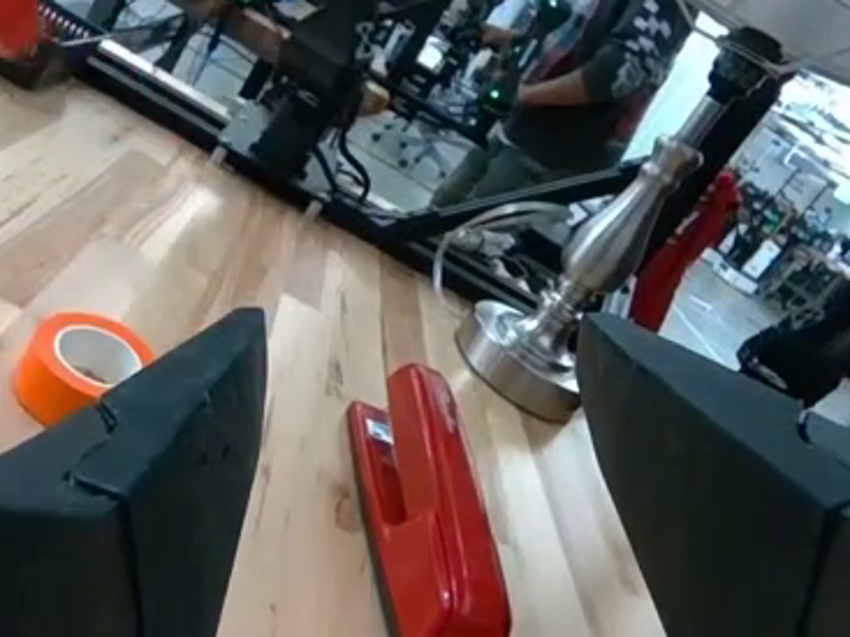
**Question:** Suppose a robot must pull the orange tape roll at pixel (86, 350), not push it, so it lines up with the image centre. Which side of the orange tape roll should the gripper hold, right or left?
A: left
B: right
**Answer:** B

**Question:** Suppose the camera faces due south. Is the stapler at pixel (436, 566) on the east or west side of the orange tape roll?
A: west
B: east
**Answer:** A

